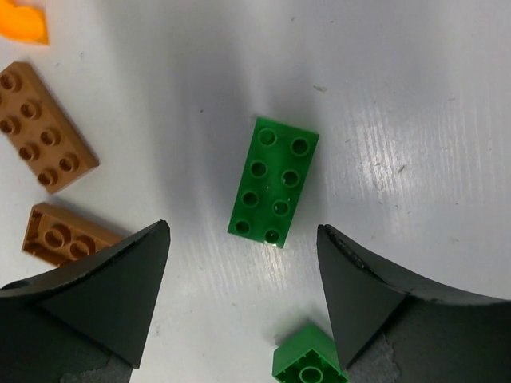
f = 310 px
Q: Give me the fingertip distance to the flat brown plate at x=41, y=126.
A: approx 120mm
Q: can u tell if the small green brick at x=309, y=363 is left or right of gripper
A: From what I can see, right.
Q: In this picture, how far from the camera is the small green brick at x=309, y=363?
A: The camera is 174mm from the small green brick at x=309, y=363.
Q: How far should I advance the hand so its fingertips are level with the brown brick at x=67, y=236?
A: I'd say 12mm.
